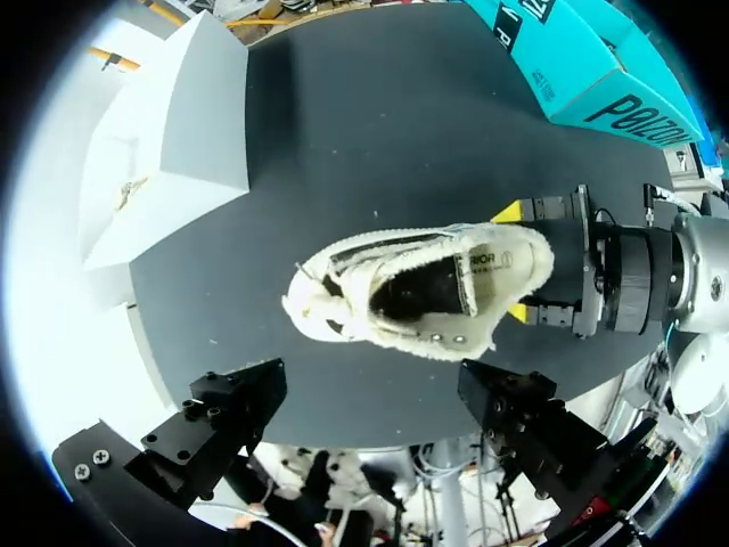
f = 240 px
Prompt: What's the camera's distance to the shoe located at <416, 291>?
a: 105 millimeters
b: 187 millimeters
c: 60 millimeters
d: 331 millimeters
Response: b

Prompt: I'm trying to figure out if the spot at pixel <398, 87> or the spot at pixel <539, 313> is closer to the camera. Which?
a: the spot at pixel <398, 87>
b: the spot at pixel <539, 313>
Response: b

Prompt: which one is more distant the spot at pixel <183, 321> or the spot at pixel <300, 107>
a: the spot at pixel <183, 321>
b: the spot at pixel <300, 107>
Response: a

